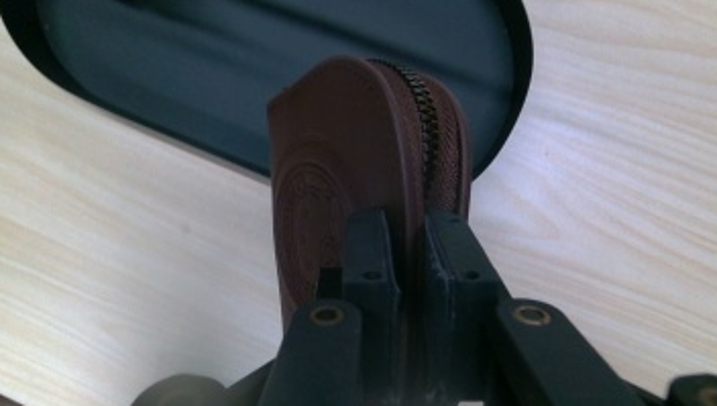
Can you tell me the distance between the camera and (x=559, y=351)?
0.061 metres

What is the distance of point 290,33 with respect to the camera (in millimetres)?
258

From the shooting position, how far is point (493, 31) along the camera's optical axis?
24.9cm

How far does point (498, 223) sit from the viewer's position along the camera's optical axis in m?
0.257

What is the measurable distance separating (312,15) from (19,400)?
30.3 cm

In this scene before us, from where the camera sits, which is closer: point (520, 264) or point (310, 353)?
point (310, 353)

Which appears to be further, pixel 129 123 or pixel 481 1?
pixel 129 123

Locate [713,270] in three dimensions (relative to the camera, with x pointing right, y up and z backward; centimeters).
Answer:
(20.4, -3.9, -25.0)

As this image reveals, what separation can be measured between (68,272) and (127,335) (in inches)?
2.13

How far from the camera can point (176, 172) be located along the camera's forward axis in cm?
26.8

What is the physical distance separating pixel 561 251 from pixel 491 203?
50 mm

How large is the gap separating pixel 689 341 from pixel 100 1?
15.80 inches

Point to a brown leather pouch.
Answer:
(359, 166)

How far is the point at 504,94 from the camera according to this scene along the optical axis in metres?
0.251

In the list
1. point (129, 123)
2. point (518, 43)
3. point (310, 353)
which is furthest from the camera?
point (129, 123)

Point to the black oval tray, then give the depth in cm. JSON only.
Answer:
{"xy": [237, 66], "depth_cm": 26.2}

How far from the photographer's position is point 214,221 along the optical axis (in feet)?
0.878

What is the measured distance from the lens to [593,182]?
0.252 metres

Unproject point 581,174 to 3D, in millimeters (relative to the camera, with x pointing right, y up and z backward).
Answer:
(128, 16, -253)
